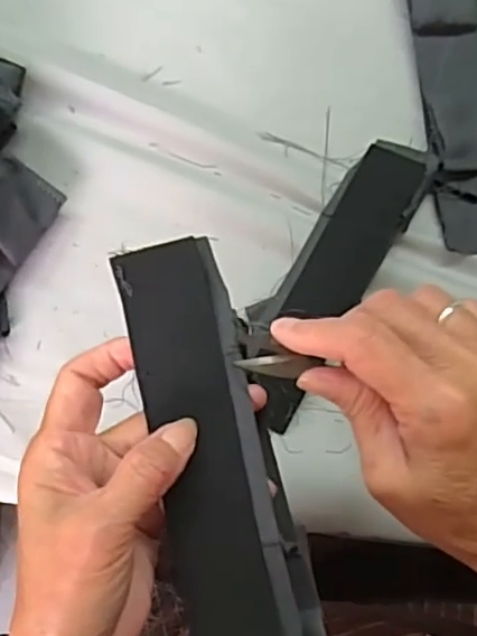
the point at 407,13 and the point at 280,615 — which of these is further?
the point at 407,13

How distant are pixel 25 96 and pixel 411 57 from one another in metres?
0.252

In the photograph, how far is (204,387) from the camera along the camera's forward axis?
0.918 feet

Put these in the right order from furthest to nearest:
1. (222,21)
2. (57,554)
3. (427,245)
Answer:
(222,21) → (427,245) → (57,554)

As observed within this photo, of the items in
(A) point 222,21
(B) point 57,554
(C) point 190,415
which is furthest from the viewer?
(A) point 222,21

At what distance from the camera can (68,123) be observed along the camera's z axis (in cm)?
45.3

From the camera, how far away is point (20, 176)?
42.2 cm

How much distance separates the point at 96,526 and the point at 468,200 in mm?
308

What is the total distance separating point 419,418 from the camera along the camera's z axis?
23.2cm

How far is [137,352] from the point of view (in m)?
0.285

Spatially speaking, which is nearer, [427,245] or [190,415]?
[190,415]

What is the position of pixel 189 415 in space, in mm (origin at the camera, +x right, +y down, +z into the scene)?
(-20, 42, 278)

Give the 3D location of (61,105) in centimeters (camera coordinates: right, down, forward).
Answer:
(-11.4, -13.6, 45.5)

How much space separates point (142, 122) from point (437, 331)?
0.921 feet

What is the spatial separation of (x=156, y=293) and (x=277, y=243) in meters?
0.157

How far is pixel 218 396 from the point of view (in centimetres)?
27.8

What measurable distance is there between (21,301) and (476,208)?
0.291 m

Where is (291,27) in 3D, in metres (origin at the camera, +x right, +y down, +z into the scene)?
(0.037, -0.193, 0.470)

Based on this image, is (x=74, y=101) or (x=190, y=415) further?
(x=74, y=101)

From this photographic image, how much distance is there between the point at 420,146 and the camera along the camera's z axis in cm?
43.6

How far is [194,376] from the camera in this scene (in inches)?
11.06

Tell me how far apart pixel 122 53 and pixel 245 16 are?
87 millimetres

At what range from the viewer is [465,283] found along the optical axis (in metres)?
0.416
